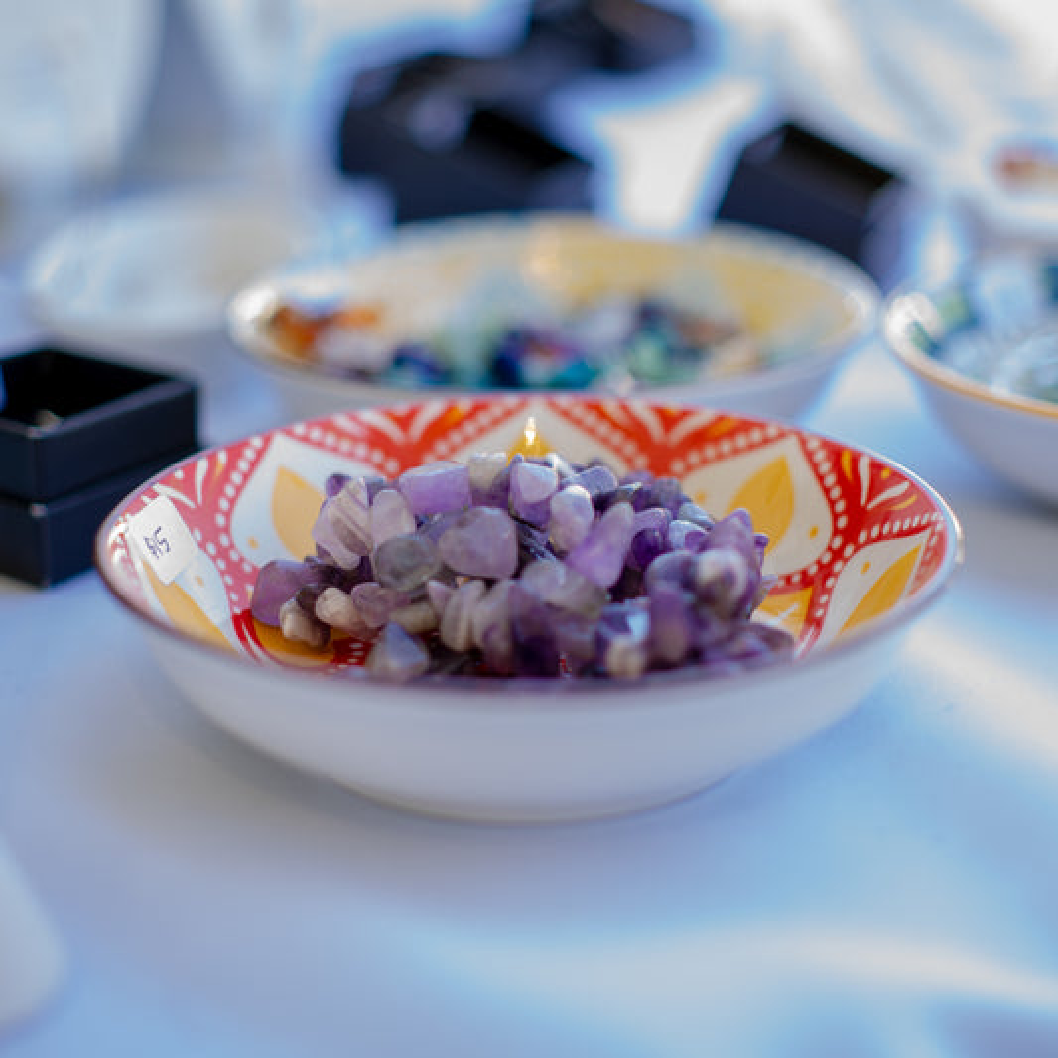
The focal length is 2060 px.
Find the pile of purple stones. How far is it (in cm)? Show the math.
Pixel: (527, 572)
Opposite edges: (268, 564), (769, 584)
Apparent size = sqrt((769 - 268)**2 + (584 - 564)**2) = 501 px
Real size ~ 7.9 cm
Depth = focal length * real size / apparent size = 2060 * 7.9 / 501 = 32.5 cm
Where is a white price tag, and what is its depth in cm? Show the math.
Pixel: (161, 538)
Opposite edges: (149, 503), (177, 576)
Apparent size = sqrt((177 - 149)**2 + (576 - 503)**2) = 78 px
Real size ~ 1.3 cm
Depth = focal length * real size / apparent size = 2060 * 1.3 / 78 = 34.3 cm
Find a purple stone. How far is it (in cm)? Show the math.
Pixel: (604, 546)
Opposite edges: (588, 578), (628, 505)
Apparent size = sqrt((628 - 588)**2 + (578 - 505)**2) = 83 px
Real size ~ 1.3 cm
Depth = focal length * real size / apparent size = 2060 * 1.3 / 83 = 32.3 cm
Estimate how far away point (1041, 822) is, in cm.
32.8
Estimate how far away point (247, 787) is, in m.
0.328
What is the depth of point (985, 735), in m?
0.349
